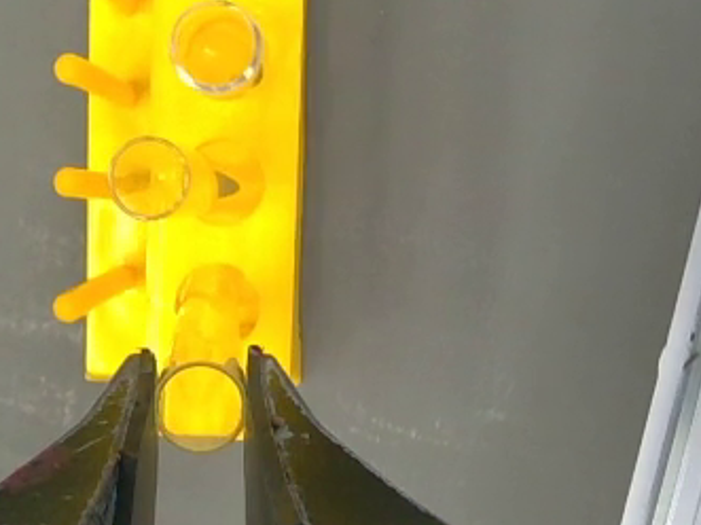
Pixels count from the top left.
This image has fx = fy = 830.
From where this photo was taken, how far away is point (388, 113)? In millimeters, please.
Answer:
303 mm
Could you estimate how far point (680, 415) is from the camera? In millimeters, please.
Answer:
322 mm
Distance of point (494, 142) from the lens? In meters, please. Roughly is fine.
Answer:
0.31 m
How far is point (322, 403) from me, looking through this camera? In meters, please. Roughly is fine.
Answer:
0.31 m
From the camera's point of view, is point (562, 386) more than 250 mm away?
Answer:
yes
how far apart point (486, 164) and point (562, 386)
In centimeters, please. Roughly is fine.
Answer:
9 cm
